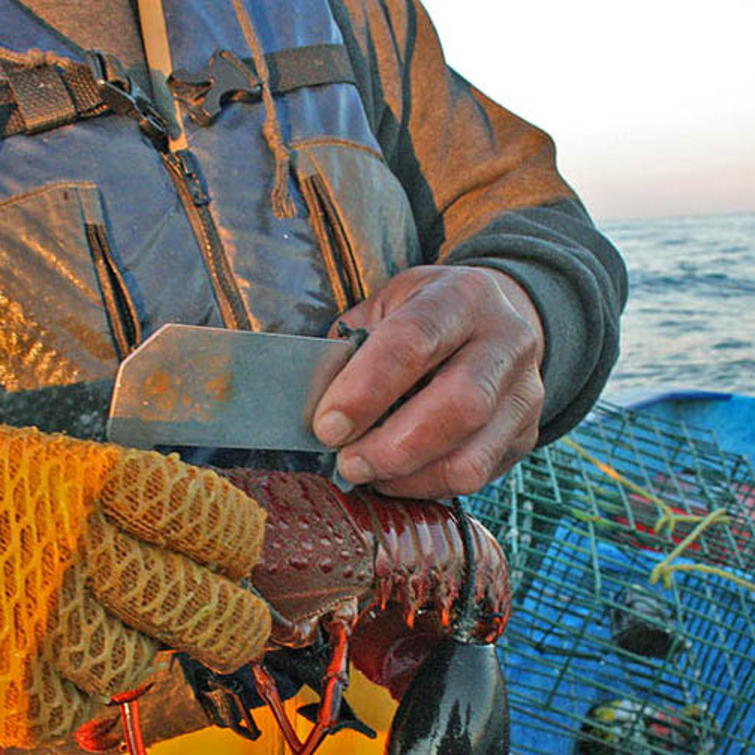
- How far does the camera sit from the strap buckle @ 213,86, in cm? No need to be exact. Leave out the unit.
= 48
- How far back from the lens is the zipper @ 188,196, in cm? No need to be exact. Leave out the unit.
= 47
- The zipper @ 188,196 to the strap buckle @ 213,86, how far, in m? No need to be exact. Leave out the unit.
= 0.06
